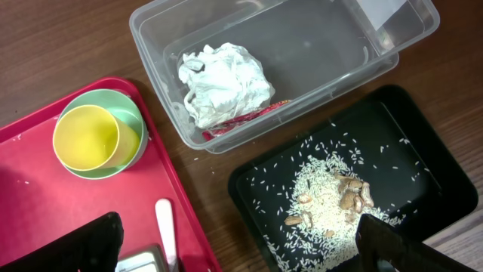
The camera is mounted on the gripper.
### Check whether the red serving tray seen at (53, 201) sits less than 30 cm away from the jaw tips. Answer yes or no.
no

### Along the gripper's pointing direction, how far is the fingertip plane from the yellow-green cup seen at (96, 142) in cm?
22 cm.

### Where does the yellow-green cup seen at (96, 142) sit laterally compared with the fingertips in cm?
Approximately 19 cm left.

